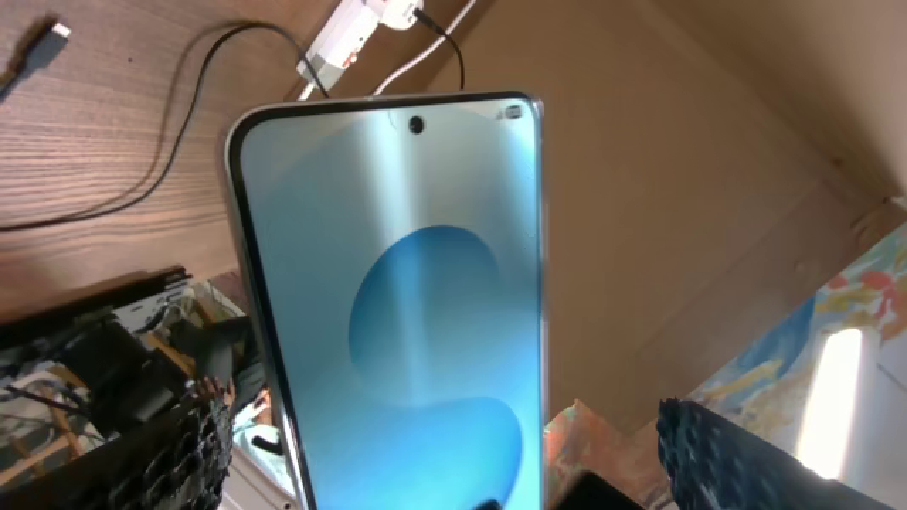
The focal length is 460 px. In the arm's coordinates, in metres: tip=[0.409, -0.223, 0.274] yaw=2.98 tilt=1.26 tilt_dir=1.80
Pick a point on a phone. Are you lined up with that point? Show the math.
Phone: pixel (389, 217)
Where the gripper would land if lowered vertically: (305, 293)
Offset right in the picture ≈ 0.022 m
Offset up in the picture ≈ -0.007 m (as if seen from straight overhead; perspective puts the point's pixel above the landing spot)
Picture right, in the arm's axes = (cos(yaw), sin(yaw)) = (cos(2.98), sin(2.98)) = (-0.987, 0.161)
Picture up, in the arm's axes = (-sin(yaw), cos(yaw)) = (-0.161, -0.987)
Move = offset right * picture right + offset up * picture up = 0.022 * (-0.987, 0.161) + (-0.007) * (-0.161, -0.987) = (-0.021, 0.010) m
New position = tip + move = (0.409, -0.223) + (-0.021, 0.010) = (0.388, -0.213) m
Distance to move = sqrt((-0.021)^2 + 0.010^2) = 0.023 m
Lined up (within 0.02 m)? 0.023 >= 0.02, so no
